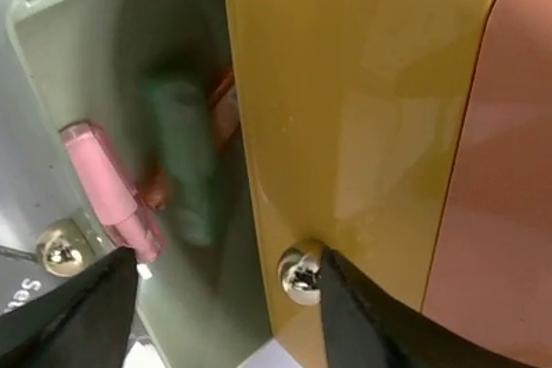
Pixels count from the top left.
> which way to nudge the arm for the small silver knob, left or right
Right.
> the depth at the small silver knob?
Roughly 7.3 in.
